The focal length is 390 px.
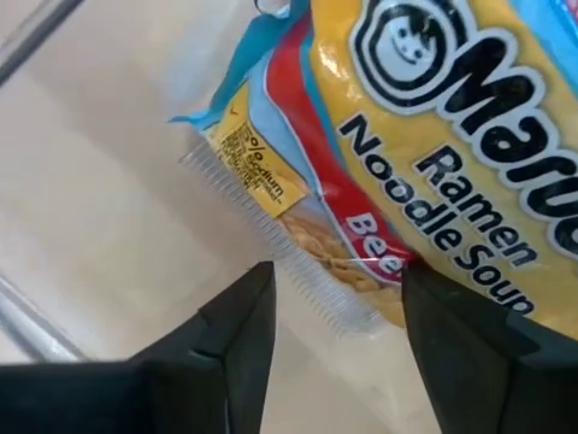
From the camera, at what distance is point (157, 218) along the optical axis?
0.18 m

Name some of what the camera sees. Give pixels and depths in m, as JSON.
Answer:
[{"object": "blue-edged packet", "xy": [489, 181], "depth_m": 0.079}]

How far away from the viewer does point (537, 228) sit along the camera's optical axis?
81 millimetres

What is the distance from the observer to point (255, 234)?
17.7 cm

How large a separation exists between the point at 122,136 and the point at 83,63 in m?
0.03

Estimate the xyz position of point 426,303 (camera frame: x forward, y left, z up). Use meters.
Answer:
(0.088, -0.031, -0.020)

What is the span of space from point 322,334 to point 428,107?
14.1 cm

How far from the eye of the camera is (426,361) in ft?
0.29

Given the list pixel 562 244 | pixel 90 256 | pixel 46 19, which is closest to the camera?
pixel 562 244

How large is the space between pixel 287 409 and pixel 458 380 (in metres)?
0.15

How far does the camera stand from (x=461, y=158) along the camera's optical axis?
0.08 meters

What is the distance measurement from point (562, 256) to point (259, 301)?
2.61 inches

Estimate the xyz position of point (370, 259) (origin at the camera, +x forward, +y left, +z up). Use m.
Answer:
(0.102, -0.021, -0.011)

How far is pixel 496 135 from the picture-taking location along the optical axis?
74 millimetres

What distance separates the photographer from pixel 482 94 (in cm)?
7.1

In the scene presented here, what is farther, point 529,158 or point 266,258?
point 266,258

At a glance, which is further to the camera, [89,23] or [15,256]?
[15,256]

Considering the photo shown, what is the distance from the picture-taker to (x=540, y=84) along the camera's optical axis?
0.222ft
